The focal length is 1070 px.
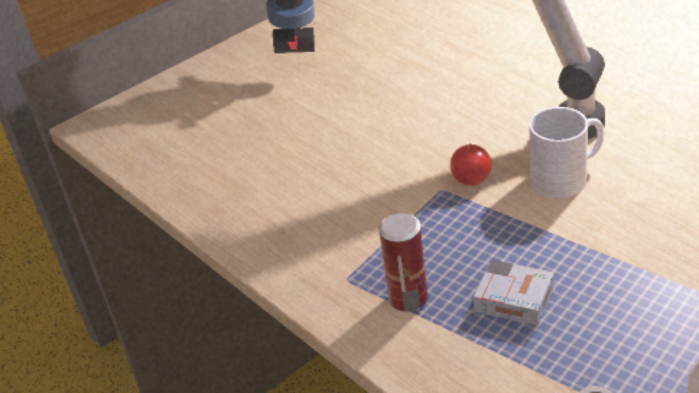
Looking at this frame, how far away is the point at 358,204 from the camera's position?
1.602m

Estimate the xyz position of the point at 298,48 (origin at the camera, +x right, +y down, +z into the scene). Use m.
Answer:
(-0.085, -0.249, 1.817)

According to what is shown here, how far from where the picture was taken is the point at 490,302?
1375 mm

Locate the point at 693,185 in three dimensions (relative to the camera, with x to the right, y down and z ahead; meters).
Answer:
(0.507, -0.016, 1.539)

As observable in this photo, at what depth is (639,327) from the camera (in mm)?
1341

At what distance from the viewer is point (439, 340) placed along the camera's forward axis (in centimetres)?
137.0

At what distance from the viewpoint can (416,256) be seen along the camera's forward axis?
1.357m

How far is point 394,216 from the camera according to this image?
1364mm

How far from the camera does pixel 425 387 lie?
131.2cm

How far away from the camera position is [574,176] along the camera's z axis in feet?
5.035

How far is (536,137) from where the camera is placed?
1.510 meters
